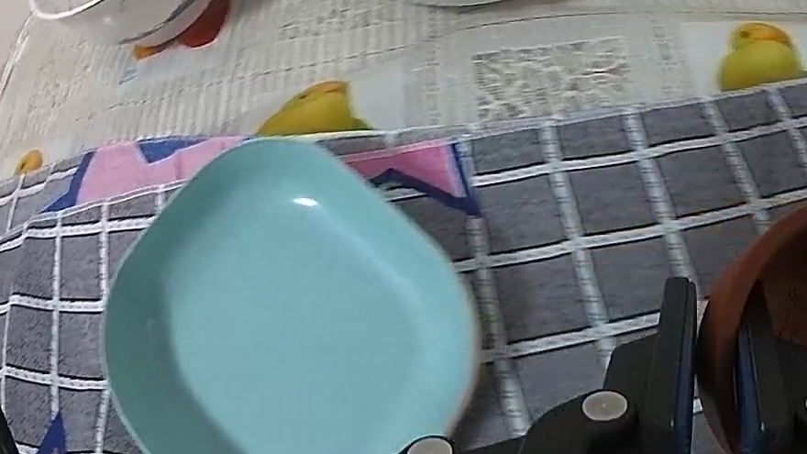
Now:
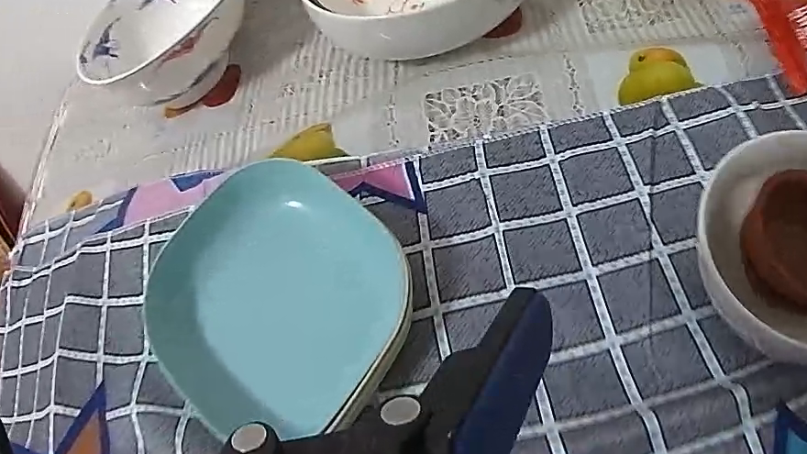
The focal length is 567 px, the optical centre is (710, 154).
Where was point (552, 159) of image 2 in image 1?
[643, 154]
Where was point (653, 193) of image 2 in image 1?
[769, 208]
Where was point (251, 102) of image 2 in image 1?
[242, 44]
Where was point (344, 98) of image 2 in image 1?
[364, 48]
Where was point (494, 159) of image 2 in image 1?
[568, 148]
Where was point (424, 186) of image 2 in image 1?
[476, 179]
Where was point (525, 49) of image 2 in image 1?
[600, 6]
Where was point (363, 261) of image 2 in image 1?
[400, 287]
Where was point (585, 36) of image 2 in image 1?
out of view
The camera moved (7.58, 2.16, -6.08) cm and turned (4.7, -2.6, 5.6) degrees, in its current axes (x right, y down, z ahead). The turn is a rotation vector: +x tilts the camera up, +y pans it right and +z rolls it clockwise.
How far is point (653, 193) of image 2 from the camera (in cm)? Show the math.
Match in image 1: (769, 208)
Lens distortion: small
Without the rotation = (769, 208) rotated by (-4.7, 2.6, -5.6) degrees = (803, 248)
Parallax in x = 803 − 653 = 150 px
Pixels from centre = 803 − 710 = 93 px
Depth = (focal length × move right − pixels from centre × move ahead) ÷ parallax = (567 × 7.58 − 93 × (-6.08)) ÷ 150 = (4297.86 − (-565.44)) ÷ 150 = 4863.3 ÷ 150 = 32.4 cm
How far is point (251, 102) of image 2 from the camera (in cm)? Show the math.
Match in image 1: (242, 44)
Lens distortion: too large to triangulate
Depth by eye ≈ 31.6 cm
